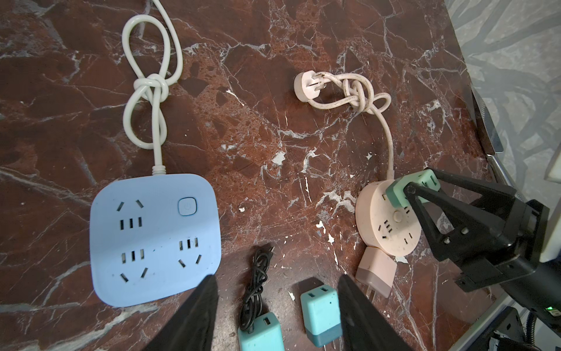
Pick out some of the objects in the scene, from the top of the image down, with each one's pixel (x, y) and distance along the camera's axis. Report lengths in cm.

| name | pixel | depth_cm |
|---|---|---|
| round pink power strip | [397, 232] | 27.4 |
| black cable | [252, 305] | 19.3 |

